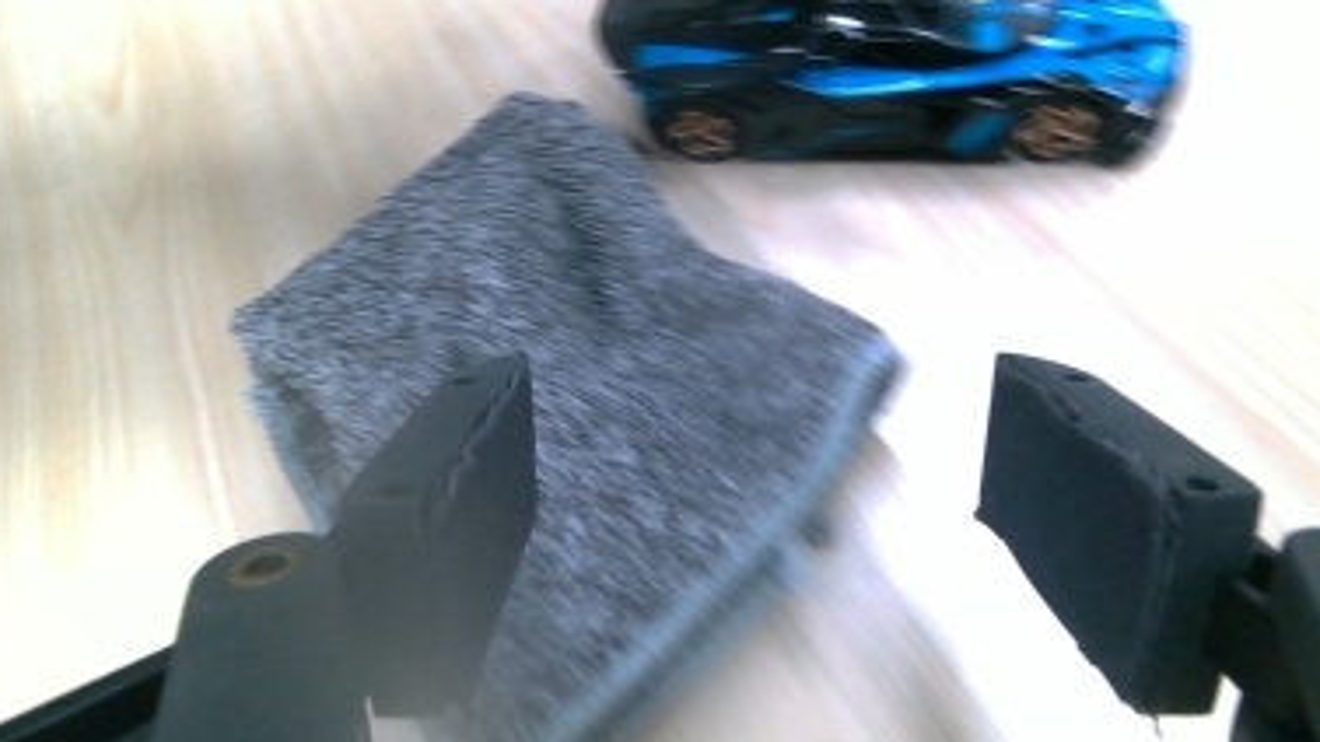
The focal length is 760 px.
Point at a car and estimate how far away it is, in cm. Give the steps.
Location: (901, 29)
Opposite edges: (610, 54), (1185, 54)
Apparent size = 1185 − 610 = 575 px
Physical size ≈ 14.4 cm
Distance = focal length × physical size ÷ apparent size = 760 × 14.4 ÷ 575 = 19.0 cm
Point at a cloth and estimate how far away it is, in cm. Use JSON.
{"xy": [603, 344], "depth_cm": 18.2}
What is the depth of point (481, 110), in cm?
24.9
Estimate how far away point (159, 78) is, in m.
0.30
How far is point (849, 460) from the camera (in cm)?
16.4
